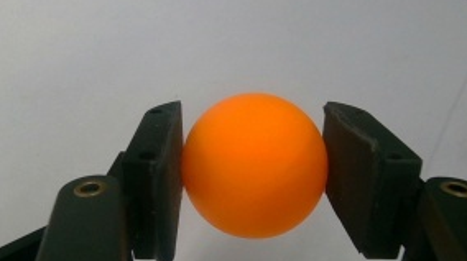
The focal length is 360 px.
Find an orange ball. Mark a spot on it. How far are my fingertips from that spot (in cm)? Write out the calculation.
Where the fingertips would meet: at (245, 147), depth: about 10.8 cm
Orange ball: at (252, 151), depth: about 9.7 cm
Forward = object depth - fingertip depth = 9.7 - 10.8 = -1.1 cm
Right of the fingertips: about 0.1 cm
Down from the fingertips: about 0.2 cm
Total distance = sqrt(forward^2 + right^2 + down^2) = sqrt((-1.1)^2 + 0.1^2 + 0.2^2) = 1.1 cm
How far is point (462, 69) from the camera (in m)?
0.26
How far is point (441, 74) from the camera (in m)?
0.25
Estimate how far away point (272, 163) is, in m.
0.10
